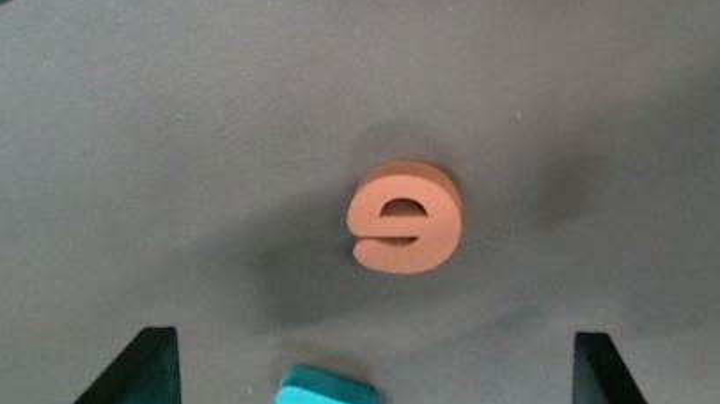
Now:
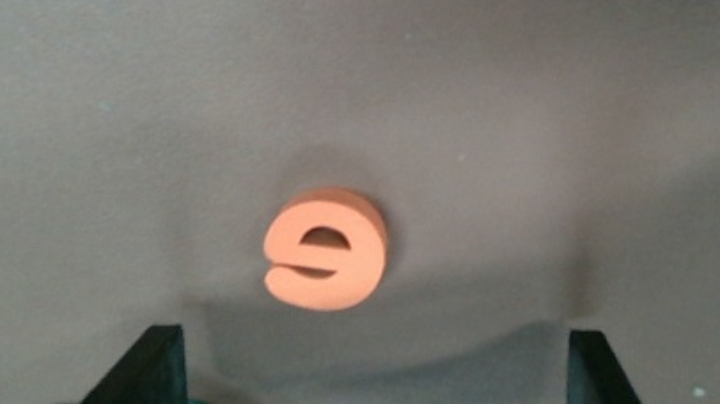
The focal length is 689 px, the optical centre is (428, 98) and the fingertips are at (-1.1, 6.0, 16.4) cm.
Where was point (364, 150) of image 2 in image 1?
[426, 121]
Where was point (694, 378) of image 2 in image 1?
out of view
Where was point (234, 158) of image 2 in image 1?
[307, 146]
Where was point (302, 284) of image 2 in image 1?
[388, 253]
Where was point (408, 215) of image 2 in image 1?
[476, 174]
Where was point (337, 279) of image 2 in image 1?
[420, 244]
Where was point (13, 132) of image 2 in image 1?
[105, 151]
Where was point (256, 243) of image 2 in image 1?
[339, 220]
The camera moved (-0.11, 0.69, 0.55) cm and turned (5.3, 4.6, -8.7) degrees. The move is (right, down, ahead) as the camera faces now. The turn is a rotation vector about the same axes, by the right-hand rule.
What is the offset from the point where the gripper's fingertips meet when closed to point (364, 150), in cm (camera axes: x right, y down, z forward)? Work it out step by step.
In image 1: (426, 121)
Lens distortion: small
Without the rotation = (426, 121) rotated by (-5.3, -4.6, 8.7) degrees = (362, 180)
Parallax in y = 180 - 150 = 30 px
Pixels from centre = 180 - 98 = 82 px
Depth = (focal length × move down - pixels from centre × move ahead) / parallax = (689 × 0.69 - 82 × 0.55) / 30 = (475.41 - 45.1) / 30 = 430.31 / 30 = 14.3 cm
Right of the camera = (x - centre x) × depth / focal length = (364 - 428) × 14.3 / 689 = -1.3 cm
Down from the camera = (y - centre y) × depth / focal length = (150 - 98) × 14.3 / 689 = 1.1 cm
Offset = (right, down, depth) - fingertips = (-1.3, 1.1, 14.3) - (-1.1, 6.0, 16.4) = (-0.2, -4.9, -2.1) cm
Between the fingers? no
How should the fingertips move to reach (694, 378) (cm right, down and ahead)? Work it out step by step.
In image 1: out of view, so can't triangulate
Depth ≈ 15.8 cm
Right of the camera = (x - centre x) × depth / focal length = (694 - 428) × 15.8 / 689 = 6.1 cm
Down from the camera = (y - centre y) × depth / focal length = (378 - 98) × 15.8 / 689 = 6.4 cm
Offset = (right, down, depth) - fingertips = (6.1, 6.4, 15.8) - (-1.1, 6.0, 16.4) = (7.2, 0.4, -0.6) cm
Between the fingers? no
